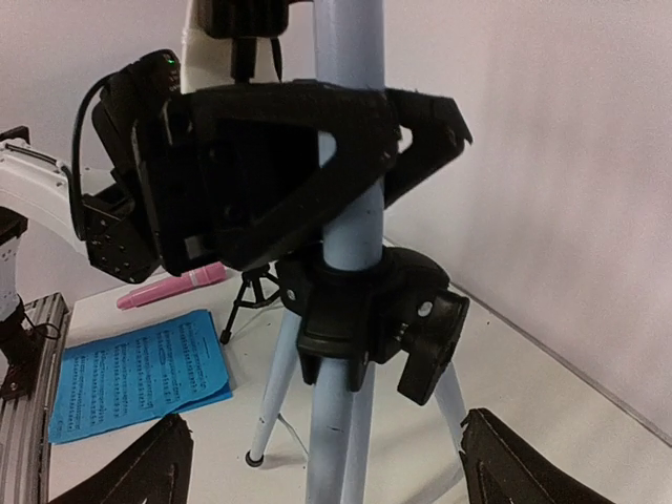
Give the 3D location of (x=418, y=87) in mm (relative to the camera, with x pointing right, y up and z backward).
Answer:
(156, 288, -573)

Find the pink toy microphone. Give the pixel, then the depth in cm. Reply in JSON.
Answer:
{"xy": [173, 286], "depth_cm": 66.2}

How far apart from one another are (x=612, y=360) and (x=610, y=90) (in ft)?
1.11

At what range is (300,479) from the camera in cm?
33.8

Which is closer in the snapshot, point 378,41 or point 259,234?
point 378,41

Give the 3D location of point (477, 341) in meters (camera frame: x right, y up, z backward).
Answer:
(0.219, -0.132, -0.493)

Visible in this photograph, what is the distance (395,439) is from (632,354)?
0.32m

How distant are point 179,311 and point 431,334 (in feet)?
2.01

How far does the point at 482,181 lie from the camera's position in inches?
20.38

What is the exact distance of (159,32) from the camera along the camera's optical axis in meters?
0.55

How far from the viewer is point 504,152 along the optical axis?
462 millimetres

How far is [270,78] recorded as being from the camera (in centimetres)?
15.3

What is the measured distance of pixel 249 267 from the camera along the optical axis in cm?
11.9

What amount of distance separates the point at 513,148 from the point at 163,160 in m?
0.47

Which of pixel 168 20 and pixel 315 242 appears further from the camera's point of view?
pixel 168 20

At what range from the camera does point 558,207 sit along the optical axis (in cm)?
40.5

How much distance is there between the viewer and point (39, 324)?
0.57 m

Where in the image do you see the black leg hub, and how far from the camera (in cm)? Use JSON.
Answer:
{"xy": [368, 305], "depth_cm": 10.3}
